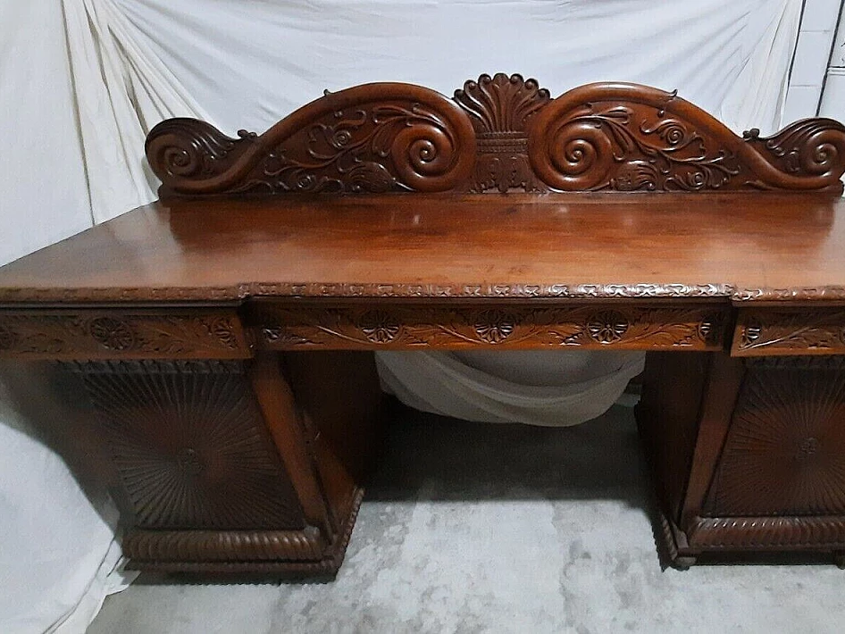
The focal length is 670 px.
### Determine the length of the carved drawer front @ (489, 326).
2.8 feet

